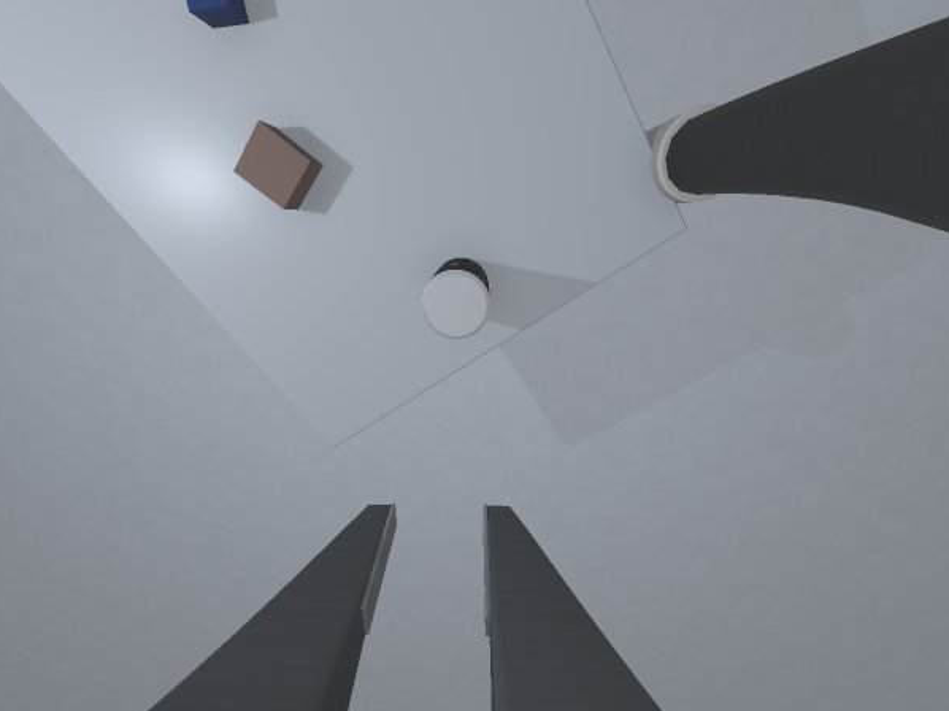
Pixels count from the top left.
What is the up/down distance the TCP must travel in the tool frame to align with the block at (x=278, y=167)?
Up 0.126 metres.
Could you estimate how far pixel (x=781, y=186) is from the fingertips of the gripper?
Around 0.291 metres.
Fingertips to the can at (x=457, y=299): how far?
Around 0.283 metres.
How far to go forward till I'm level with the block at (x=278, y=167)?
Around 0.369 metres.
Give me the side offset to the block at (x=278, y=167), measured from the fingertips.
Left 0.191 metres.
how far forward must the claw go to be level with pixel (x=457, y=96)
Around 0.405 metres.
Determine, in the wrist camera frame, whether the TCP must shift up or down to point straight at pixel (x=457, y=96).
Up.
